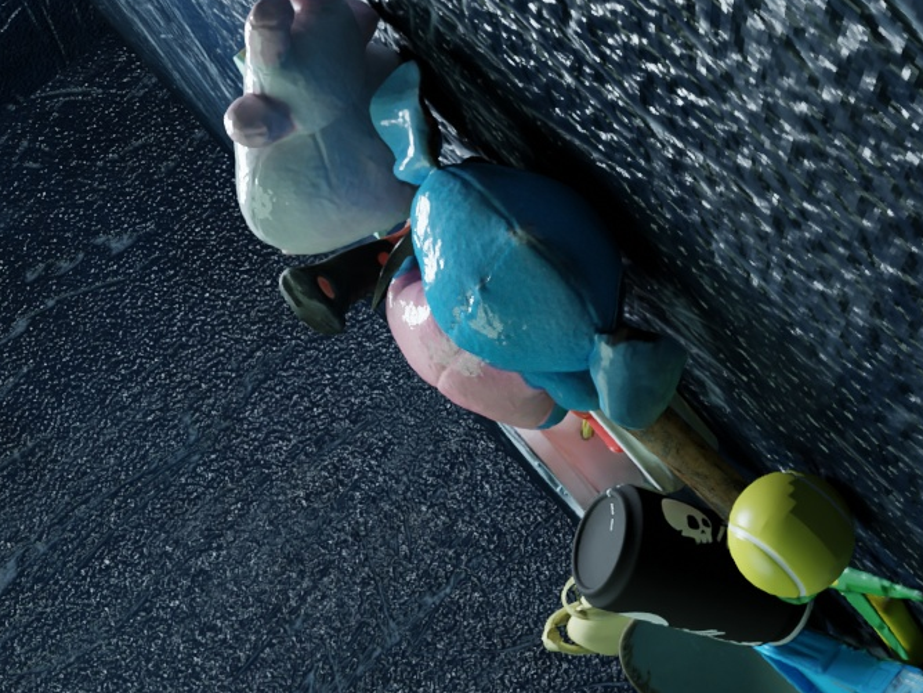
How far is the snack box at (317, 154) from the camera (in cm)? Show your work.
Endpoints: (310, 39), (310, 255)
Real span ≈ 18.9 cm
Span in the image = 255 - 39 = 216 px
Focal length ≈ 1270 px
Distance from the camera = focal length × real span / span in the image = 1270 × 18.9 / 216 = 111.1 cm
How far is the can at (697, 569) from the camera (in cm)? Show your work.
Endpoints: (573, 549), (807, 608)
Real span ≈ 15.6 cm
Span in the image = √((807 - 573)² + (608 - 549)²) = 241 px
Distance from the camera = focal length × real span / span in the image = 1270 × 15.6 / 241 = 82.2 cm
